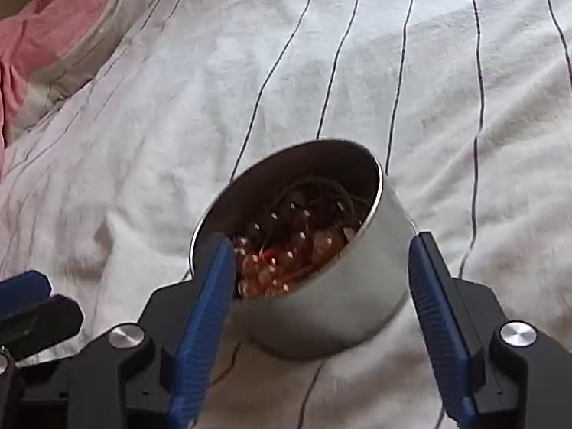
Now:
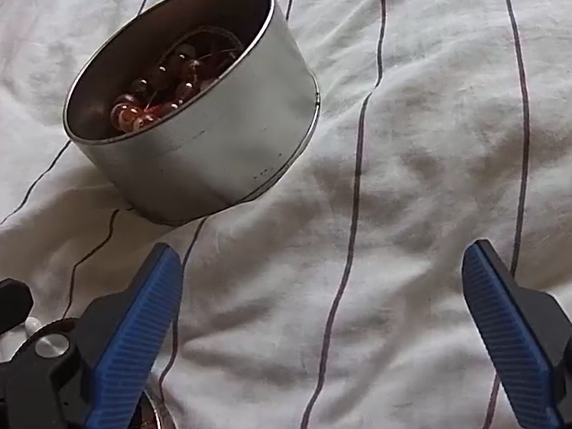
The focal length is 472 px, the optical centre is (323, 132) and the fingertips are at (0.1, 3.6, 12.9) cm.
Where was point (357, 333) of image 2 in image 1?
out of view
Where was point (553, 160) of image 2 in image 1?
out of view
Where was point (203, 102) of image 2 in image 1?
[327, 273]
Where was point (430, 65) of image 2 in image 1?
[519, 229]
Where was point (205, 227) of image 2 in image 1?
[324, 370]
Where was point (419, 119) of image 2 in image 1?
[508, 281]
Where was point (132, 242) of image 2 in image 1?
[256, 375]
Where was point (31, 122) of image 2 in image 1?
[148, 251]
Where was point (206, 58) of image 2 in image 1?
[314, 206]
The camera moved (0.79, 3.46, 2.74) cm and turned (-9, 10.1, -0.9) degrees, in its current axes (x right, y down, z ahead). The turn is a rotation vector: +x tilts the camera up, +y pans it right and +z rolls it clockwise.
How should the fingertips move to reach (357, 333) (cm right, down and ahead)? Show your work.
Same point in image 1: out of view, so can't triangulate
Depth ≈ 12.6 cm
Right of the camera ≈ 1.0 cm
Down from the camera ≈ 5.8 cm
Offset = (right, down, depth) - fingertips = (1.0, 5.8, 12.6) - (0.1, 3.6, 12.9) = (0.9, 2.2, -0.3) cm
Would closing now pinch that exact spot? no
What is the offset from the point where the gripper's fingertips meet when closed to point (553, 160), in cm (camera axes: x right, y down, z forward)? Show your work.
Same point in image 1: out of view, so can't triangulate
Depth ≈ 13.0 cm
Right of the camera ≈ 6.9 cm
Down from the camera ≈ 0.8 cm
Offset = (right, down, depth) - fingertips = (6.9, 0.8, 13.0) - (0.1, 3.6, 12.9) = (6.8, -2.8, 0.1) cm
Would closing now pinch that exact spot? no
